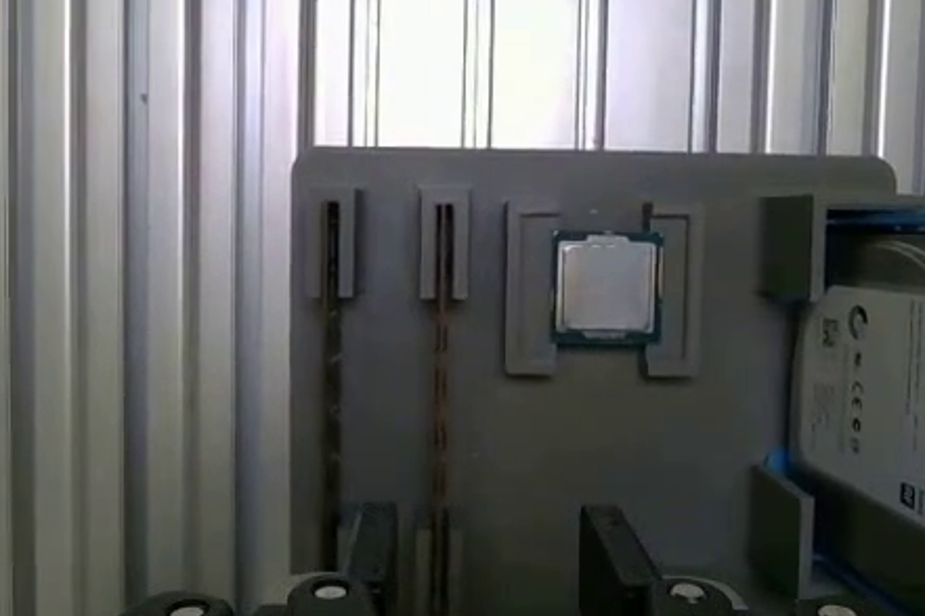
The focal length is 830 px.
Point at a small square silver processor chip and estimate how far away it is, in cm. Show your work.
Position in the image: (605, 269)
Edge pixels: (607, 233), (607, 344)
Size in pixels = 344 - 233 = 111 px
Actual size ≈ 3.7 cm
Depth = focal length * actual size / size in pixels = 830 * 3.7 / 111 = 27.7 cm
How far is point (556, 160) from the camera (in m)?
0.279
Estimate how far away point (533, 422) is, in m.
0.283
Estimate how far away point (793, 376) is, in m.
0.274
